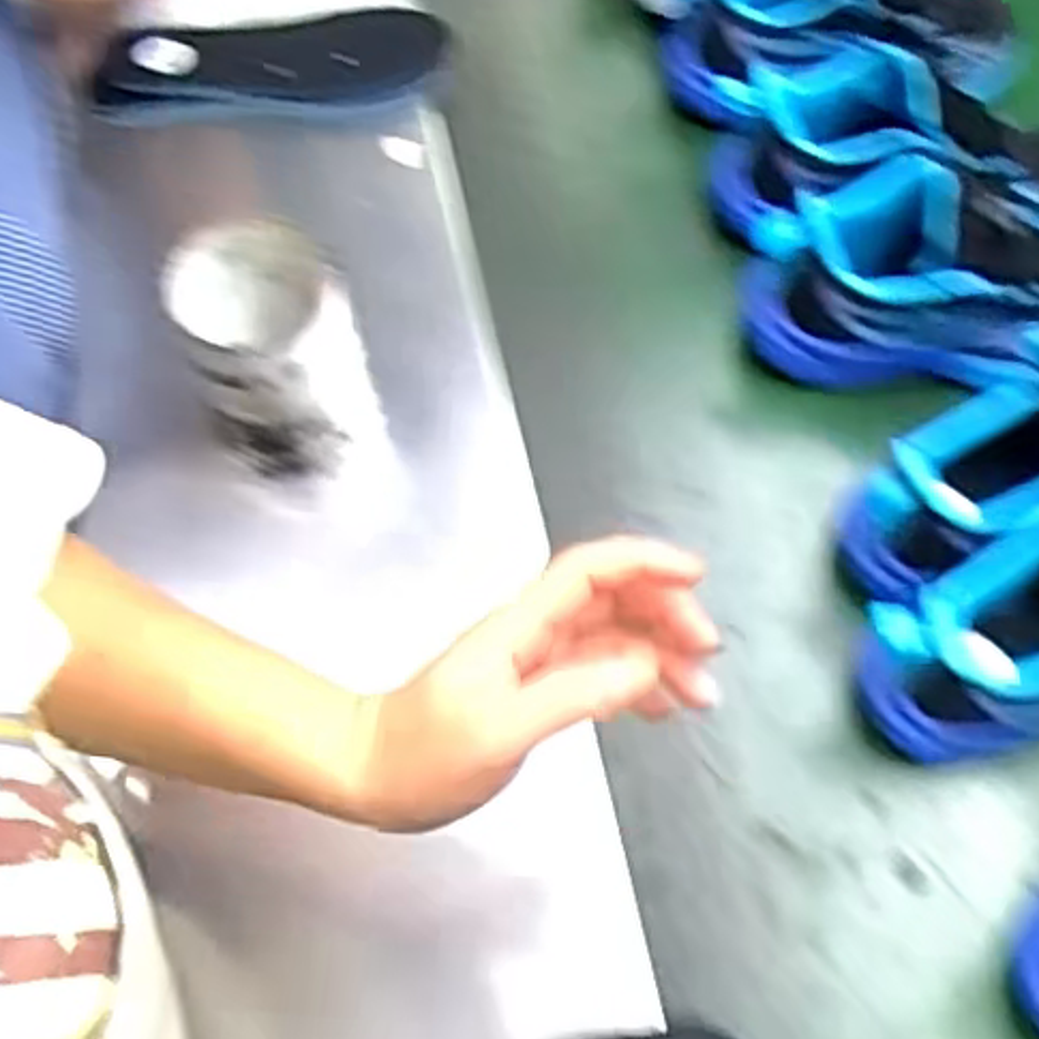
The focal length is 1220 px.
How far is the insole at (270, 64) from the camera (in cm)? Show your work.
Endpoints: (100, 64), (445, 64)
Physical size ≈ 22.6 cm
Size in pixels = 445 - 100 = 345 px
Depth = focal length · physical size / size in pixels = 1220 · 22.6 / 345 = 79.9 cm
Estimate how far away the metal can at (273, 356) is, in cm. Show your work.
Endpoints: (219, 222), (342, 488)
Physical size ≈ 15.5 cm
Size in pixels = √((342 - 219)² + (488 - 222)²) = 293 px
Depth = focal length · physical size / size in pixels = 1220 · 15.5 / 293 = 64.5 cm
